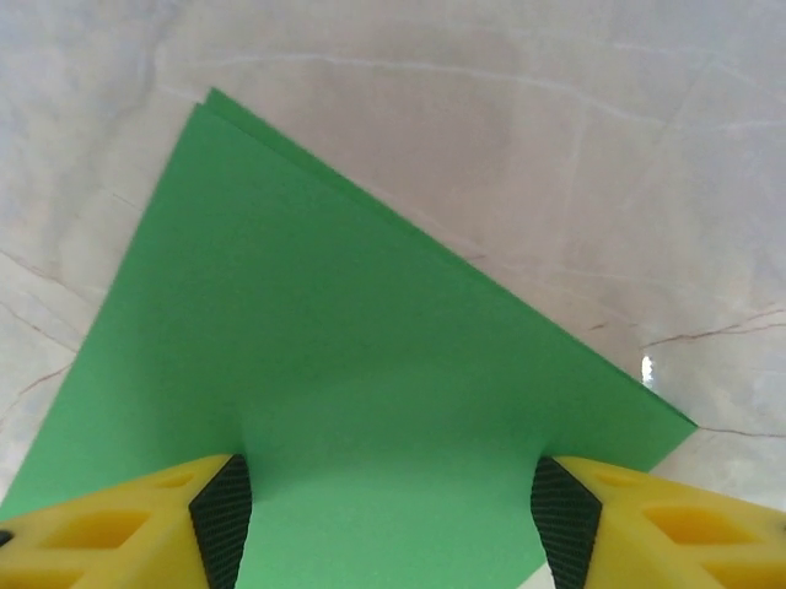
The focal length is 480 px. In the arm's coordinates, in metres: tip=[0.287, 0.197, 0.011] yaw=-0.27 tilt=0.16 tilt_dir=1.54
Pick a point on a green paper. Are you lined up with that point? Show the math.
Green paper: pixel (344, 319)
Where the gripper would land: (394, 477)
Error right in the image ~ -0.008 m
Error up in the image ~ 0.033 m
Image right, in the arm's axes = (cos(yaw), sin(yaw)) = (cos(-0.27), sin(-0.27)) = (0.964, -0.267)
Image up, in the arm's axes = (-sin(yaw), cos(yaw)) = (0.267, 0.964)
Move = error right * image right + error up * image up = -0.008 * (0.964, -0.267) + 0.033 * (0.267, 0.964) = (0.001, 0.034) m
Goal = tip + move = (0.287, 0.197) + (0.001, 0.034) = (0.288, 0.231) m
Distance to move = sqrt(0.001**2 + 0.034**2) = 0.034 m
Lined up (within 0.02 m)? 0.034 >= 0.02, so no
